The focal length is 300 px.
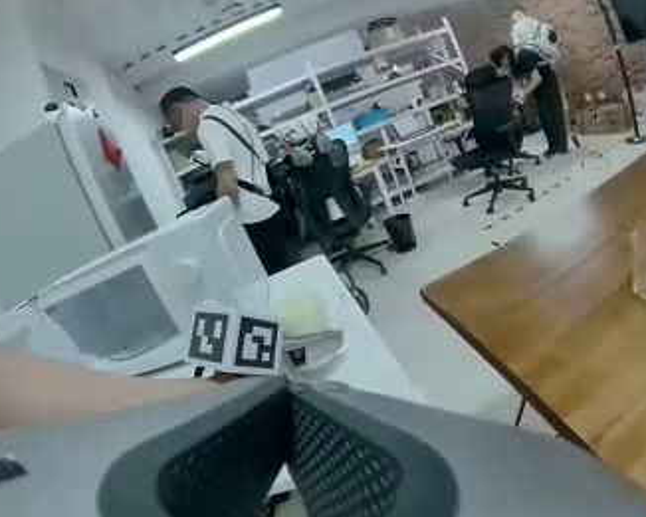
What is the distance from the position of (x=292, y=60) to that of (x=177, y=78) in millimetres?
1708

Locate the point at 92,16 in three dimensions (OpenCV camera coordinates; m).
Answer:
(-1.936, -2.054, 1.626)

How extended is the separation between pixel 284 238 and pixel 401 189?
234.2cm

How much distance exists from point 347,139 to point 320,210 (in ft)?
3.62

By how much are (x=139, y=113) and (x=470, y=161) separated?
3611 mm

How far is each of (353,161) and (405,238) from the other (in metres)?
0.84

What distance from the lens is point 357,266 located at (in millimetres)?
2514

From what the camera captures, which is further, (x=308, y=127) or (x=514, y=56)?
(x=514, y=56)

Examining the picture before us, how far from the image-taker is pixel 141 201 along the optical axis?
44.46 inches

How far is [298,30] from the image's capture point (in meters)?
3.30

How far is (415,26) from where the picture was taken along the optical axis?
3.65 m

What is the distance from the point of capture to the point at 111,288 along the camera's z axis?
0.57m

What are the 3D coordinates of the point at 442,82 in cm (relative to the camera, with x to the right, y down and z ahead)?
(175.9, -245.0, 373.8)

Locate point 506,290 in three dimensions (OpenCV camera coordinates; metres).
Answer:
(0.295, 0.054, 0.454)

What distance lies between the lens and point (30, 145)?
656 mm

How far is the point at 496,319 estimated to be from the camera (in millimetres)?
410

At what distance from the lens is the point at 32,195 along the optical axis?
0.69 m

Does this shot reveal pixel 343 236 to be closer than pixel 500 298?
No

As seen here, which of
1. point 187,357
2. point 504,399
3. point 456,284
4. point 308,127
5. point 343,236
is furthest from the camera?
point 343,236

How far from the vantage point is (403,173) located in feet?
11.82

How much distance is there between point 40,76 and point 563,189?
3824 mm

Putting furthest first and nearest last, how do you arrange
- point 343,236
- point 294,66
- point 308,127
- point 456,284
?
point 294,66 > point 343,236 > point 308,127 > point 456,284

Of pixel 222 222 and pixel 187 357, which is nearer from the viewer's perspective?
pixel 187 357
